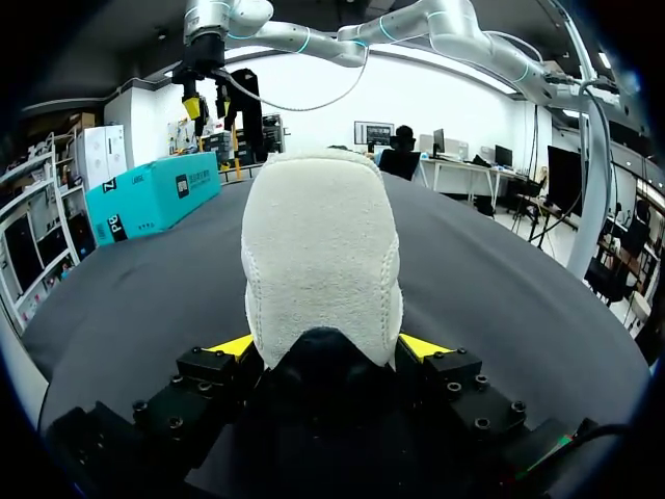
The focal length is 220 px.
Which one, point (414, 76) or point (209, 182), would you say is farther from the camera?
point (414, 76)

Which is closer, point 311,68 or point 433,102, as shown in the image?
point 311,68

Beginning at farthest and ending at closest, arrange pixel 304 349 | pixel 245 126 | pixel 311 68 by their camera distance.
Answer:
pixel 311 68, pixel 245 126, pixel 304 349

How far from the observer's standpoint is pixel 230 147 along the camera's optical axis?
241.1 cm

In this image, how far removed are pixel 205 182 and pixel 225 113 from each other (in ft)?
0.97

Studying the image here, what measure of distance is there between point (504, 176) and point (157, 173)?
15.679 feet

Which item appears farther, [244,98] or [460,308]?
[244,98]

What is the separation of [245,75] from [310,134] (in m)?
1.37

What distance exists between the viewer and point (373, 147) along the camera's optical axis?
108.79 inches

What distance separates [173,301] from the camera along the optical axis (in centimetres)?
17.7

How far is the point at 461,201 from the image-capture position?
3.58 metres

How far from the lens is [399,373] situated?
0.09 meters

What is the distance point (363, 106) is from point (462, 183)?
7.502 feet

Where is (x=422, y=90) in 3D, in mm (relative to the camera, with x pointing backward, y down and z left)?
(-2586, -2651, -1481)

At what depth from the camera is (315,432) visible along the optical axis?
72 millimetres

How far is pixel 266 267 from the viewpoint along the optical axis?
0.266ft

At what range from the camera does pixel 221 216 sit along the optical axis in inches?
16.73

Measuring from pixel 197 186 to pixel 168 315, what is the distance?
503 mm

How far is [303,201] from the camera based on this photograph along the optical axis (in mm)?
80

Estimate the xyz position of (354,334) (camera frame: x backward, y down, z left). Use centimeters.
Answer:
(-8.3, 3.1, -1.0)

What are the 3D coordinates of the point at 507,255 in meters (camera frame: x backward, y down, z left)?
(-0.230, 0.000, -0.243)

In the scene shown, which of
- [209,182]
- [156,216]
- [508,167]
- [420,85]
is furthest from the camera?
[508,167]

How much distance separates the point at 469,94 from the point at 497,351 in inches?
179.46
